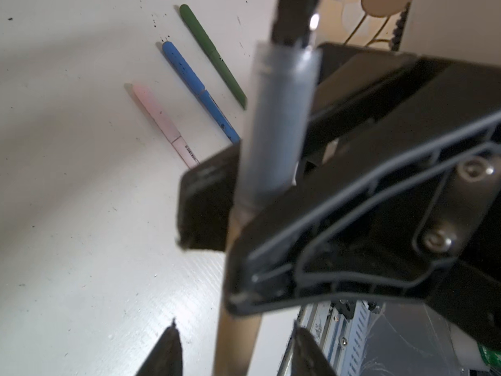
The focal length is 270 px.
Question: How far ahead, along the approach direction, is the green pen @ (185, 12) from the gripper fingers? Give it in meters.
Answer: Approximately 0.317 m.

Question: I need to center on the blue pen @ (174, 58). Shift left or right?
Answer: For the blue pen @ (174, 58), it's left.

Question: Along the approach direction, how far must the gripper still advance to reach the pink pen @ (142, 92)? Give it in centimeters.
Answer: Roughly 21.3 cm ahead of the tips.

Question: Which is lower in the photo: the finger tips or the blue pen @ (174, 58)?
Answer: The finger tips are lower in the photo.

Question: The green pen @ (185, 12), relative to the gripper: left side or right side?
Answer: From what I can see, left.

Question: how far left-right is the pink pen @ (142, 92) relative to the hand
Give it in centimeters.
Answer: 8.9 cm left, roughly.

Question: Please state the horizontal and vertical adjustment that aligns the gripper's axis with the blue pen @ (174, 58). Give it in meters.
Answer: Move the gripper 0.064 m left and 0.072 m up.

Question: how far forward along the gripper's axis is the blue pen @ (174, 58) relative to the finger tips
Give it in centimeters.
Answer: The blue pen @ (174, 58) is 25.9 cm ahead.

